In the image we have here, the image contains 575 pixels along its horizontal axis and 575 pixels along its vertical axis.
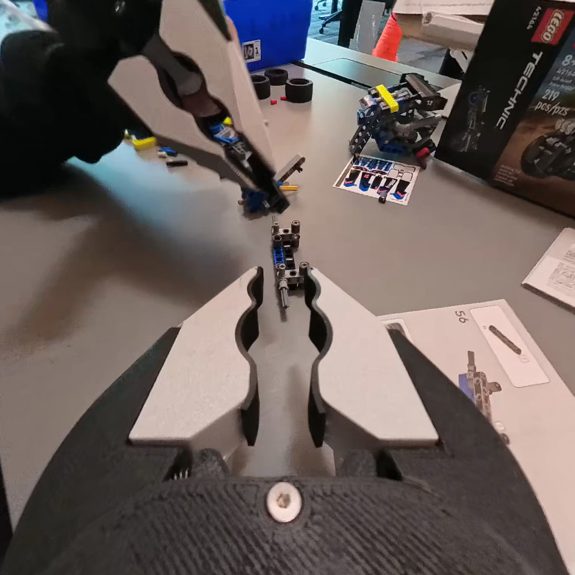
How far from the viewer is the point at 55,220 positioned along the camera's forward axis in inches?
10.90

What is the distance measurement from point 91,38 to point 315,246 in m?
0.191

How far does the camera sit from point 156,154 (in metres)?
0.363

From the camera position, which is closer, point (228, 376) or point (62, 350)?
point (228, 376)

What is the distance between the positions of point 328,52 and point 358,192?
560 mm

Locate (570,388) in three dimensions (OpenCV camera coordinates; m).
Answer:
(0.173, 0.062, 0.180)

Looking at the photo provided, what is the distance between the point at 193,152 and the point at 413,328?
0.174 metres

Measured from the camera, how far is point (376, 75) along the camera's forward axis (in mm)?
570

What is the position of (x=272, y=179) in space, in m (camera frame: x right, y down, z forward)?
(-0.008, -0.059, 0.163)

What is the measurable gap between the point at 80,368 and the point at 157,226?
5.58 inches

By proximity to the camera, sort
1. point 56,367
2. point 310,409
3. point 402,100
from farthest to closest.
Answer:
point 402,100
point 56,367
point 310,409

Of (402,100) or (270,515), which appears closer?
(270,515)

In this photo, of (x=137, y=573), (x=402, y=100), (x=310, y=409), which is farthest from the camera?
(x=402, y=100)

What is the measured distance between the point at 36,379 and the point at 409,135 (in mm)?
421

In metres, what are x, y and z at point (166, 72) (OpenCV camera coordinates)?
(-0.068, -0.122, 0.170)

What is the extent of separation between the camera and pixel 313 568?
41 mm

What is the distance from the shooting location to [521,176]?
0.986 feet

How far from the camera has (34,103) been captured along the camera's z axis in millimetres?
239

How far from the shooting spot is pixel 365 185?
1.064 feet

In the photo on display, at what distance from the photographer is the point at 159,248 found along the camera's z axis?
255 mm

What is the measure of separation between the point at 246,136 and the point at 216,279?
11.2cm

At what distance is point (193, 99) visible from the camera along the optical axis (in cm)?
21.0
